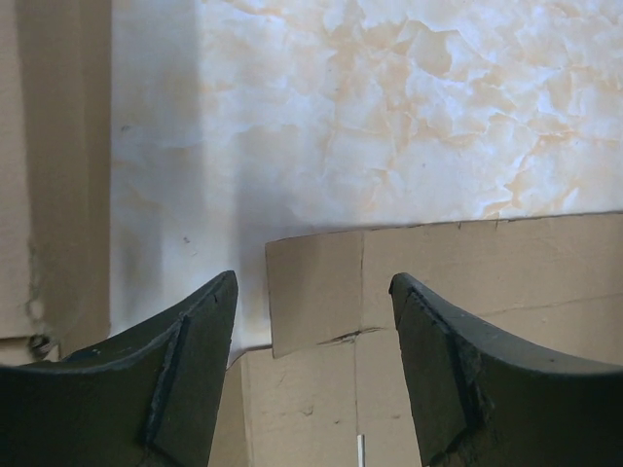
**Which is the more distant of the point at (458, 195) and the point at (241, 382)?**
point at (458, 195)

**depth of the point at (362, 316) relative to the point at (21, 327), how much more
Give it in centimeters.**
12.6

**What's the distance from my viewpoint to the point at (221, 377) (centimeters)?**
12.7

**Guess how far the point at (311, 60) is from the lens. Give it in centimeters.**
19.7

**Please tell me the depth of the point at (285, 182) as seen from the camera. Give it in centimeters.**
19.8

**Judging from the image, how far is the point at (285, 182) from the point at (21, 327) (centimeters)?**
13.1

